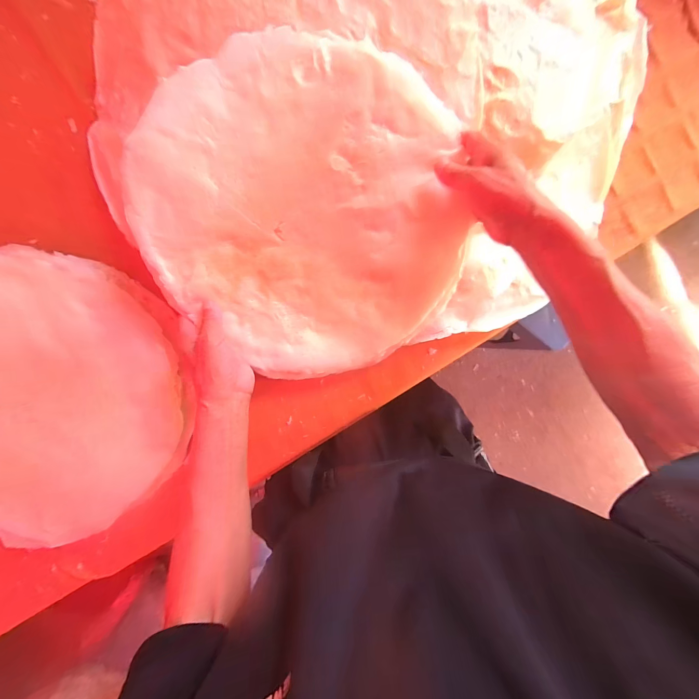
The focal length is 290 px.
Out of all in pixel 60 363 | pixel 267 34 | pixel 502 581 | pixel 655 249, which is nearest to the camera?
pixel 502 581

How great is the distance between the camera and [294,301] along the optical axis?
1.214ft

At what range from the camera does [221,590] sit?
0.277 metres

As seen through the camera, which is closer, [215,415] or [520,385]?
[215,415]

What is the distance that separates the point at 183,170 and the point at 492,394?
1425 mm

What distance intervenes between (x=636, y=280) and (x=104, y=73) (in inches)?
77.93

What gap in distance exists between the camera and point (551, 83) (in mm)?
352

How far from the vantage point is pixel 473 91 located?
0.349 meters

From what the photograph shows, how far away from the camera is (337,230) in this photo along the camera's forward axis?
13.70 inches

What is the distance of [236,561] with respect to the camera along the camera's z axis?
11.61 inches

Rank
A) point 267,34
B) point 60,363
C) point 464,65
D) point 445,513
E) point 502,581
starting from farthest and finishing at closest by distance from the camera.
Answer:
point 60,363 → point 464,65 → point 267,34 → point 445,513 → point 502,581

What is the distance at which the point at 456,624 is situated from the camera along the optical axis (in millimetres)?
164

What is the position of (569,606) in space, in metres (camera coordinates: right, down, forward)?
(0.127, 0.148, 0.170)

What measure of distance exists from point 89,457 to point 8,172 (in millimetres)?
369

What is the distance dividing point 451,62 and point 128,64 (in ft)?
1.204

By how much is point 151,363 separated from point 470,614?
427 mm

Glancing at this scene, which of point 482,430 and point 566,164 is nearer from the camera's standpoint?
point 566,164

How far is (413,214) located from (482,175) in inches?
3.22

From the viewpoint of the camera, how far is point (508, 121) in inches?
14.29

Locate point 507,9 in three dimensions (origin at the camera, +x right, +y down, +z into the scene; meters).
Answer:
(0.180, -0.387, 0.334)

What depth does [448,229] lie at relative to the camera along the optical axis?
1.121 ft

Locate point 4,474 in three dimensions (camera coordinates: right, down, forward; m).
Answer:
(-0.445, 0.161, 0.378)

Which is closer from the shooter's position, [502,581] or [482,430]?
[502,581]
